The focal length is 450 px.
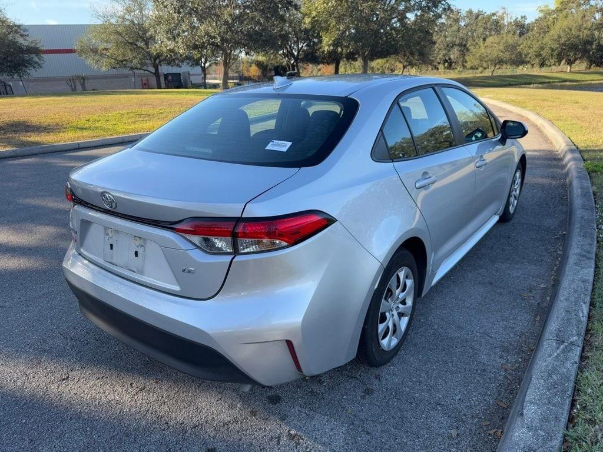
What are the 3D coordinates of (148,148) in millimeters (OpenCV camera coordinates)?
(-961, -489, 2797)

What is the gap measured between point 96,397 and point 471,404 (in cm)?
208

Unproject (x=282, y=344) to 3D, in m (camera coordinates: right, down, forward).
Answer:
(-0.09, 0.53, 2.01)

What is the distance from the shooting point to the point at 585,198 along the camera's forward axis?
17.1 feet

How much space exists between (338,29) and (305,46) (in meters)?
9.38

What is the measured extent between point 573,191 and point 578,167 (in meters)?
1.29

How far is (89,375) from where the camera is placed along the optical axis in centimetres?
269

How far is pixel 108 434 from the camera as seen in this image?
7.40 ft

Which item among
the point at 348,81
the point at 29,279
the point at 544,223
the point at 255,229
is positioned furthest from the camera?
the point at 544,223

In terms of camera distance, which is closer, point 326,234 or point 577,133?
point 326,234

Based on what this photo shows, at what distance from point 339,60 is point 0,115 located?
34988 mm

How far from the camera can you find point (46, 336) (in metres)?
3.07

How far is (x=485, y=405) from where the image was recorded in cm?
242

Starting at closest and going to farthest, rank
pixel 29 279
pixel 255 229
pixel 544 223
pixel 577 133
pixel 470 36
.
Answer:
pixel 255 229
pixel 29 279
pixel 544 223
pixel 577 133
pixel 470 36

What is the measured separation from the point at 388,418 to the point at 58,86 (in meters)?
61.3

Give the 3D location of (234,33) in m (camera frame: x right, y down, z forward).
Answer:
(-4.26, -12.16, 28.23)

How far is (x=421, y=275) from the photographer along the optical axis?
2986 mm

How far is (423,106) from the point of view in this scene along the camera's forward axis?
323 cm

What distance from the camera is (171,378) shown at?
8.77ft

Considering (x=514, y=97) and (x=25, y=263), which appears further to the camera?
(x=514, y=97)

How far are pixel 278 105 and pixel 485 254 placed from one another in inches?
104

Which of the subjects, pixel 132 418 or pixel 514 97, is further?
pixel 514 97

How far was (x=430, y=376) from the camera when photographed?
2.66m
